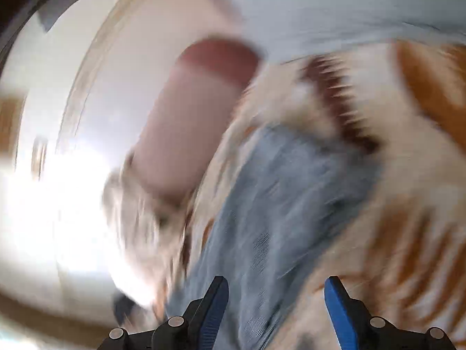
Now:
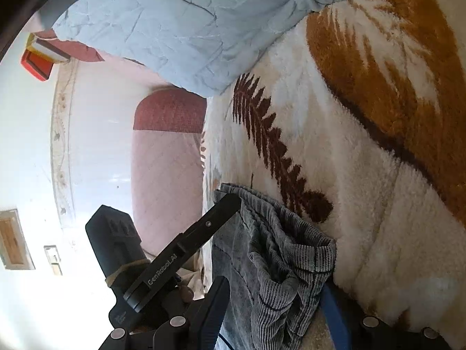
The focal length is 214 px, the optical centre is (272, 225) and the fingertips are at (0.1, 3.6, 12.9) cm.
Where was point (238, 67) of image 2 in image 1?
[321, 48]
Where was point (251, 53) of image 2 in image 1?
[340, 44]
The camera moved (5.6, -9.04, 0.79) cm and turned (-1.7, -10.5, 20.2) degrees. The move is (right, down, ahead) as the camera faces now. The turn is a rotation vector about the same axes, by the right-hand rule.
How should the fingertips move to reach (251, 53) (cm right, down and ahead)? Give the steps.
Match in image 1: (340, 44)
Lens distortion: too large to triangulate
Estimated depth ≈ 17.1 cm
Right of the camera ≈ -2.3 cm
Down from the camera ≈ -18.1 cm
From the fingertips = (right, down, depth) - fingertips = (-2.3, -18.1, 17.1) - (0.1, 3.6, 12.9) = (-2.4, -21.7, 4.2) cm
Between the fingers? no
